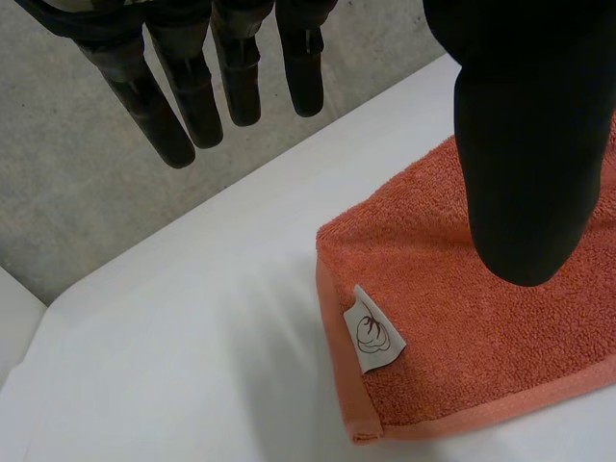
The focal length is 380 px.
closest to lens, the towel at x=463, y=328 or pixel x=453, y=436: pixel x=453, y=436
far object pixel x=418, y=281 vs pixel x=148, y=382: pixel x=148, y=382
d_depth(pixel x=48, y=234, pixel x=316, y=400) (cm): 35.6
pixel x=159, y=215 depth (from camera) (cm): 62.0
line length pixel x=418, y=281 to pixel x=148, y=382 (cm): 22.5
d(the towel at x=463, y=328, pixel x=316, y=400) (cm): 9.2
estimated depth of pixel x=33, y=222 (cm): 55.8
